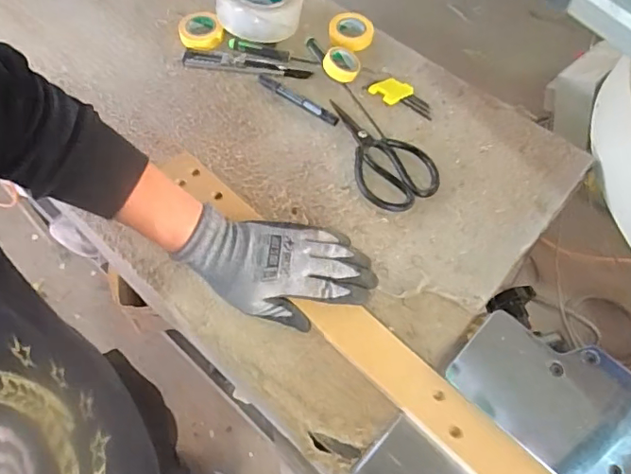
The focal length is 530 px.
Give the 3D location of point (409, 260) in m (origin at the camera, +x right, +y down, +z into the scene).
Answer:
(0.108, 0.027, 0.602)

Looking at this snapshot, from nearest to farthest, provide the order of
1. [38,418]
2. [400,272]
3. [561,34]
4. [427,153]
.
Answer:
[38,418]
[400,272]
[427,153]
[561,34]

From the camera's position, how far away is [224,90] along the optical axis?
73.1 cm

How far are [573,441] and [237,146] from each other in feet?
2.153

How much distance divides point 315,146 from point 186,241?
25.0 centimetres

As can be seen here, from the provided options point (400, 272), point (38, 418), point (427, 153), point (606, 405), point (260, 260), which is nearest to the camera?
point (38, 418)

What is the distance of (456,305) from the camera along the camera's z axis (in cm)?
57.8

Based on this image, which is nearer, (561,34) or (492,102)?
(492,102)

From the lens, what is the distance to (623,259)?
1569 mm

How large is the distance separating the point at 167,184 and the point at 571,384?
0.667 meters

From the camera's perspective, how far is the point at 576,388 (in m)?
0.797

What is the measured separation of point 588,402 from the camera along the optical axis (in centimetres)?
78.7

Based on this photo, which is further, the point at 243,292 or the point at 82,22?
the point at 82,22

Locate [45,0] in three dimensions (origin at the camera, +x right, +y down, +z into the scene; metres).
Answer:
(-0.419, -0.367, 0.816)

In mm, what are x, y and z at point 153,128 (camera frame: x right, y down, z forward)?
(-213, -143, 693)

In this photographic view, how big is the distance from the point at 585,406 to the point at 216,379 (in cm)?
71.0

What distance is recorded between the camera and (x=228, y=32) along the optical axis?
750mm

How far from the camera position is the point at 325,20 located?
0.765 metres

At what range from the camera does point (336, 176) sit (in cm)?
66.0

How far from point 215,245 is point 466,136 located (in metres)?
0.373

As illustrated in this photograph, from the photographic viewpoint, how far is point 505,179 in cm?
66.2

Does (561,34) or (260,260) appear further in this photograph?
(561,34)

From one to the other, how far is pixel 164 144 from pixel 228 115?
9.2 centimetres
